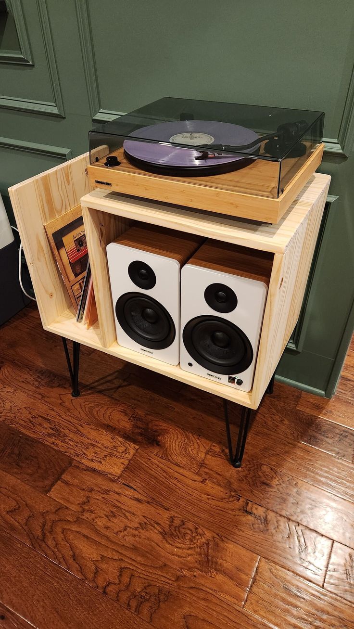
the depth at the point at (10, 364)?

Estimated at 186.7 cm.

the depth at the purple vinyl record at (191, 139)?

Estimated at 124.4 cm.

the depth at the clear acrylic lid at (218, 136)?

Estimated at 126.2 cm.

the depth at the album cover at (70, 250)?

Estimated at 152.4 cm.

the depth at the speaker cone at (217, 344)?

Estimated at 132.9 cm.

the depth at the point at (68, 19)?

Estimated at 151.2 cm.

